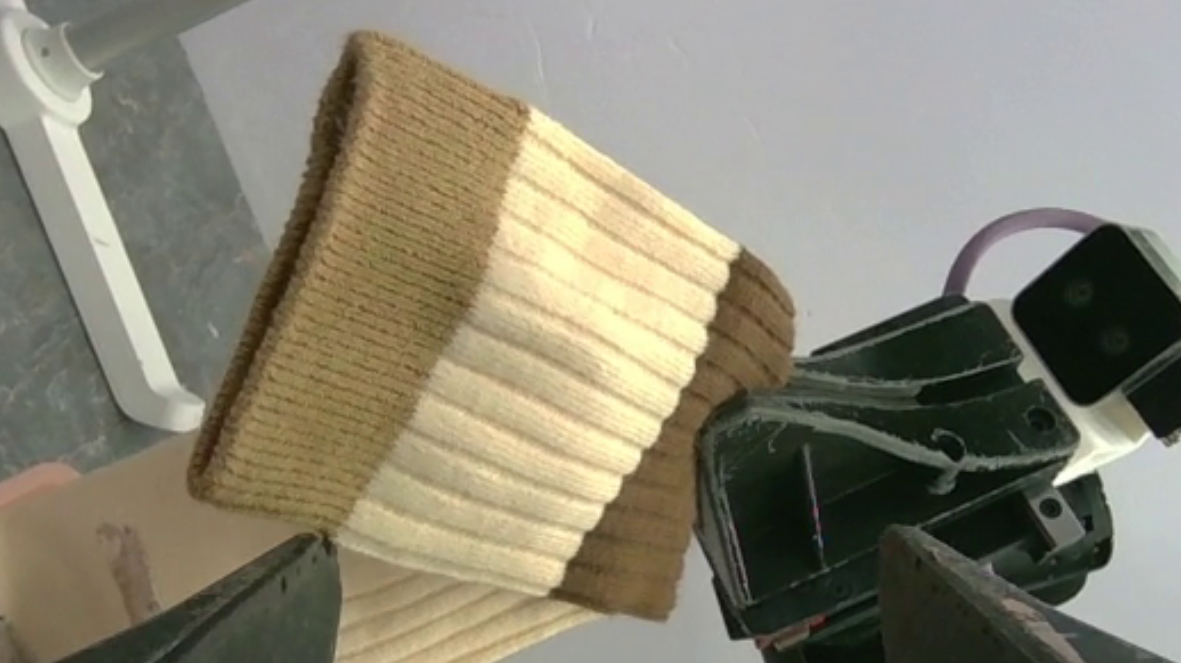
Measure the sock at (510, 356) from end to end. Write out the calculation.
Physical size ≈ 7.0 cm
Opposite edges: (431, 574), (588, 146)
Apparent size = √((588 − 431)² + (574 − 146)²) = 456 px
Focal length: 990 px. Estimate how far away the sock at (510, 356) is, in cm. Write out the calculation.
Distance = focal length × physical size ÷ apparent size = 990 × 7.0 ÷ 456 = 15.2 cm
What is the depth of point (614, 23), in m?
0.754
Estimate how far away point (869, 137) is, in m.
0.763
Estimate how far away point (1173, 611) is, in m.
0.817
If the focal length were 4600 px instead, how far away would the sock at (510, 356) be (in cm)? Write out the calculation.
Distance = focal length × physical size ÷ apparent size = 4600 × 7.0 ÷ 456 = 70.6 cm
